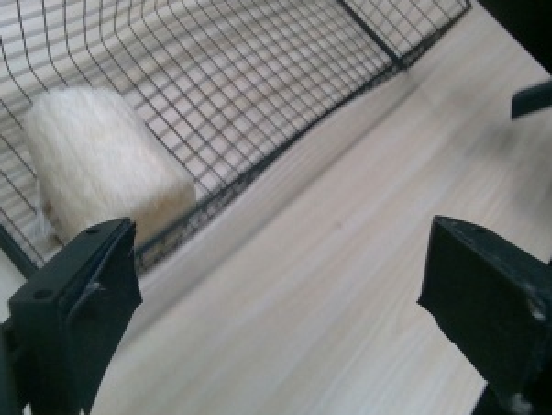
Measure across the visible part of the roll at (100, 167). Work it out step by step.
Actual size ≈ 6.0 cm
Edge pixels: (39, 183), (165, 151)
Apparent size = √((165 - 39)² + (183 - 151)²) = 130 px
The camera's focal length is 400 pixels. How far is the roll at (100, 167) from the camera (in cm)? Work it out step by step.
Distance from the camera = focal length × actual size / apparent size = 400 × 6.0 / 130 = 18.5 cm
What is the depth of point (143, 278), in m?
0.226
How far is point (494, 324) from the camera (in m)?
0.075
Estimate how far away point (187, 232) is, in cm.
24.5
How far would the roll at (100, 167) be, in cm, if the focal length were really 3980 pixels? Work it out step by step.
Distance from the camera = focal length × actual size / apparent size = 3980 × 6.0 / 130 = 183.7 cm
